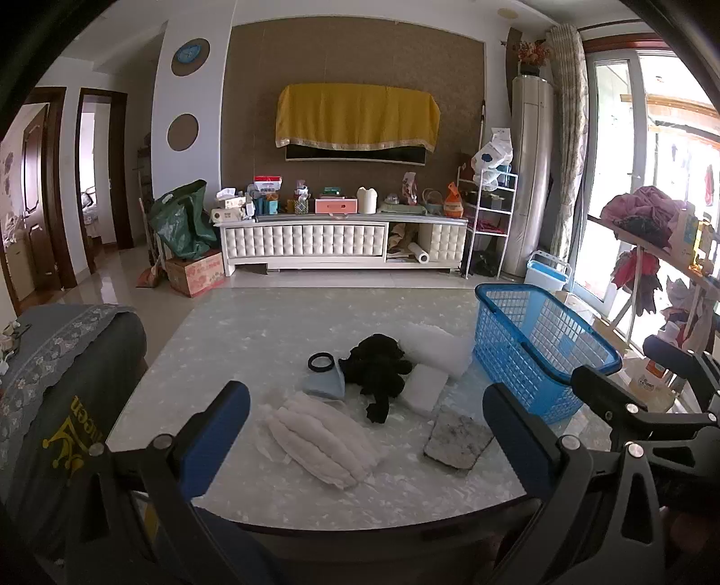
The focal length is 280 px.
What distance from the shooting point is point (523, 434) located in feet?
0.23

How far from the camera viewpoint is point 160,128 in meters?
1.40

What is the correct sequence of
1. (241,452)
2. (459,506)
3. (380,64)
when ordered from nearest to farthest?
(459,506) → (241,452) → (380,64)

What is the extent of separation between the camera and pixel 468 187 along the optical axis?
5.917 ft

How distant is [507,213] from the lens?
5.509 ft

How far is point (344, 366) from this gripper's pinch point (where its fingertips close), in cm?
29.3

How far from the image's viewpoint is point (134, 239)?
2.36 meters

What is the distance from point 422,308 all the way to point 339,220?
1166 millimetres

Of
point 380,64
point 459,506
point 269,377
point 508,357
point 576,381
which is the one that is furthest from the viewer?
point 380,64

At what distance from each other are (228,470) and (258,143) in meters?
2.01

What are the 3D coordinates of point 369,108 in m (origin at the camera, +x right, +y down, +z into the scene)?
(0.041, -1.318, 1.562)

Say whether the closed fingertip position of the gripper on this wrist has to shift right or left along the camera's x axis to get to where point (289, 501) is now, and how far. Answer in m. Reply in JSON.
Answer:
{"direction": "left", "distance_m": 0.081}

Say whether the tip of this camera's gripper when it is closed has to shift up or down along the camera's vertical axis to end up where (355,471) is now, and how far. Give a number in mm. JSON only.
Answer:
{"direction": "down", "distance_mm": 157}

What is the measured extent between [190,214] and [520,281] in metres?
2.32

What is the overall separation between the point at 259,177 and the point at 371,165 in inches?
30.72

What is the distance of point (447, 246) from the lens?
1.84 metres

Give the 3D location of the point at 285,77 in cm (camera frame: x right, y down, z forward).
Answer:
(-55.5, -159.5, 142.8)

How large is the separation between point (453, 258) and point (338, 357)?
1.63 m

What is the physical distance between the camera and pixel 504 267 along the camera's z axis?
1949 millimetres

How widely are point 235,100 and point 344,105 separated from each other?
0.82 meters

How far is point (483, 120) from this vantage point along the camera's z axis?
1670 millimetres

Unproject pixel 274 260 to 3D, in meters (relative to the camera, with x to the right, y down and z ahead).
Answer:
(-0.585, -0.262, 1.731)

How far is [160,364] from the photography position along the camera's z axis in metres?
0.40

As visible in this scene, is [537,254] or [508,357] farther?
[537,254]

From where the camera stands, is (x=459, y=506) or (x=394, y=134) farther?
(x=394, y=134)

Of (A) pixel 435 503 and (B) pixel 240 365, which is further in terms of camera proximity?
(B) pixel 240 365

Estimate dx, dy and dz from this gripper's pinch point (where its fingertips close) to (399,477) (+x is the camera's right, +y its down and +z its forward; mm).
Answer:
(42, 171, 143)
